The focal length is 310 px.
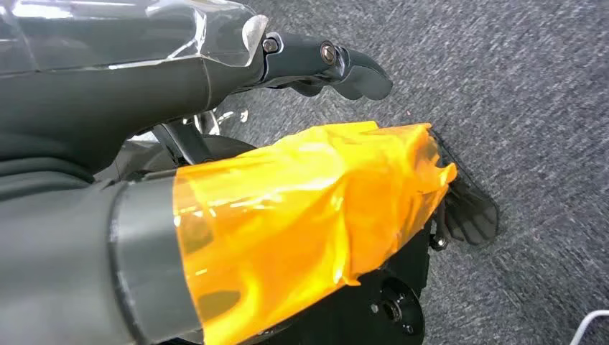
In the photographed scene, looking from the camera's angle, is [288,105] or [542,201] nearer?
[542,201]

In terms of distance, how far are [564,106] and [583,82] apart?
3.3 cm

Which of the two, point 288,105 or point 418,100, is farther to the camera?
point 288,105

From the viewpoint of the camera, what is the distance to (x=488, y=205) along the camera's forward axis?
1.563 ft

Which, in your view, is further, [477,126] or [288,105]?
[288,105]

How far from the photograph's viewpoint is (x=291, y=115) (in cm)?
75.1

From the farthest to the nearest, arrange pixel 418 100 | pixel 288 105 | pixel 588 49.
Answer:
pixel 288 105
pixel 418 100
pixel 588 49

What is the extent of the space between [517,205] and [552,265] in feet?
0.304

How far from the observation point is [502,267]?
1.565ft

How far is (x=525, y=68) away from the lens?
435 mm

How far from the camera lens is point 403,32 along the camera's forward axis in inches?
21.45

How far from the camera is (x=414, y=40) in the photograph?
53.5 cm

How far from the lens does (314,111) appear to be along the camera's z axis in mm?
703

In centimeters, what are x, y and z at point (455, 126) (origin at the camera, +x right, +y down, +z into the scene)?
(24.7, -7.9, 50.6)

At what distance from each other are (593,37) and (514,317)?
1.317 ft

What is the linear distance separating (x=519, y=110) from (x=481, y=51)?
0.347ft

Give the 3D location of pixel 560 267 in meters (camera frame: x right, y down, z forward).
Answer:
(0.356, 0.129, 0.427)

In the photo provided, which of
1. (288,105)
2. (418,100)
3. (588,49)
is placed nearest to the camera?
(588,49)

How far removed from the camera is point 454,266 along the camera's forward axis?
0.528 m

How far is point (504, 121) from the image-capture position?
459 millimetres

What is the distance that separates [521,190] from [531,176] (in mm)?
25

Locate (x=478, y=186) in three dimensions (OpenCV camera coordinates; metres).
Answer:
(0.276, 0.019, 0.490)

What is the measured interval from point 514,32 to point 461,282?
1.296 feet
